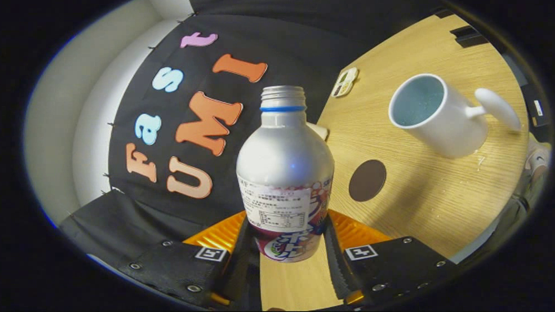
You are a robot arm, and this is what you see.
Q: Width across the silver bottle, please. Measure in cm.
A: The silver bottle is roughly 5.6 centimeters across.
Q: depth check: the wooden desk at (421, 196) vs the silver bottle, which is farther
A: Comparing the silver bottle and the wooden desk, the more distant object is the wooden desk.
